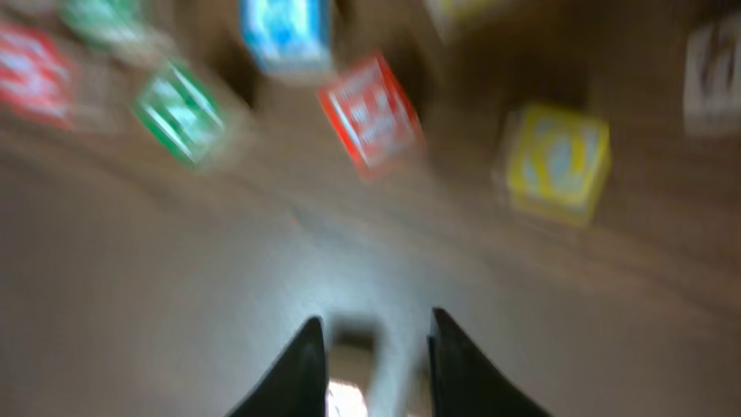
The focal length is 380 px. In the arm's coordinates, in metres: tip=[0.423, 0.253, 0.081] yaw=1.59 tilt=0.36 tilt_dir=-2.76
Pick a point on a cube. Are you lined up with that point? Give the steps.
Cube: pixel (713, 48)
Where the gripper would land: (391, 262)
Error right in the image ≈ 0.126 m
Error up in the image ≈ 0.093 m
Image right, in the arm's axes = (cos(yaw), sin(yaw)) = (cos(1.59), sin(1.59)) = (-0.019, 1.000)
Image up, in the arm's axes = (-sin(yaw), cos(yaw)) = (-1.000, -0.019)
Move = error right · image right + error up · image up = 0.126 · (-0.019, 1.000) + 0.093 · (-1.000, -0.019) = (-0.095, 0.124) m
New position = tip + move = (0.423, 0.253) + (-0.095, 0.124) = (0.328, 0.377) m
Length of the move = √((-0.095)² + 0.124²) = 0.156 m
Lined up (within 0.02 m)? 0.156 ≥ 0.02, so no
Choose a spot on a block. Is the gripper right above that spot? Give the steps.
Block: pixel (368, 110)
Where the gripper would land: (391, 262)
Error right in the image ≈ -0.007 m
Error up in the image ≈ 0.066 m
Image right, in the arm's axes = (cos(yaw), sin(yaw)) = (cos(1.59), sin(1.59)) = (-0.019, 1.000)
Image up, in the arm's axes = (-sin(yaw), cos(yaw)) = (-1.000, -0.019)
Move = error right · image right + error up · image up = -0.007 · (-0.019, 1.000) + 0.066 · (-1.000, -0.019) = (-0.066, -0.008) m
New position = tip + move = (0.423, 0.253) + (-0.066, -0.008) = (0.357, 0.245) m
Length of the move = √((-0.066)² + (-0.008)²) = 0.066 m
Lined up (within 0.02 m)? 0.066 ≥ 0.02, so no
